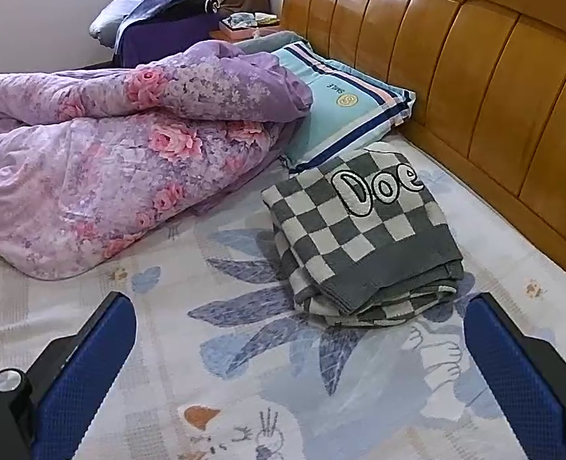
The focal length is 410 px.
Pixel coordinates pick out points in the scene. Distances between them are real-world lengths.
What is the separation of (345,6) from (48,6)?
2.388 metres

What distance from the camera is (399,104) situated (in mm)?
1054

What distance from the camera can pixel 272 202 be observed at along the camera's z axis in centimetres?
78.2

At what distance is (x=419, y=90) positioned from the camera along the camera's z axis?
1015mm

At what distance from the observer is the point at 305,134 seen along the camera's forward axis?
1050 mm

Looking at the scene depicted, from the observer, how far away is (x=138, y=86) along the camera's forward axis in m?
0.857

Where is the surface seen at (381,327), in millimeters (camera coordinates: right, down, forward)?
(169, 171, 688)

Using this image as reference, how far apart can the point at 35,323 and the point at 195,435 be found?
0.374 metres

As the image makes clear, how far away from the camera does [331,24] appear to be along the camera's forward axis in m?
1.299

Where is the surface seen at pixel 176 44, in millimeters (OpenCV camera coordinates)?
(-571, -960, 1953)

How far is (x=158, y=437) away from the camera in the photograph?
0.534 m

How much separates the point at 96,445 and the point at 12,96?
1.088 m

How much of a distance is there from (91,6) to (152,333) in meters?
2.816

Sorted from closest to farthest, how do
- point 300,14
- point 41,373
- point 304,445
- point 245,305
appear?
point 41,373 < point 304,445 < point 245,305 < point 300,14

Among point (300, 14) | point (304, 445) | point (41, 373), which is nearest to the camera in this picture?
point (41, 373)

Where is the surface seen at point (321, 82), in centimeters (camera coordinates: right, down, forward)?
(11.4, -44.1, 117.6)

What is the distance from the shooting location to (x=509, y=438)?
51.1 cm

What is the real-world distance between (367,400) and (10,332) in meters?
0.645

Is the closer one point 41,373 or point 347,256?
point 41,373

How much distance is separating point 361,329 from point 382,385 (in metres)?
0.113

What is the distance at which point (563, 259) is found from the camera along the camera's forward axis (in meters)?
0.726

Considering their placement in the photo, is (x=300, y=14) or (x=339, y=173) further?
(x=300, y=14)

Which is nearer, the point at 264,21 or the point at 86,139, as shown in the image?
the point at 86,139
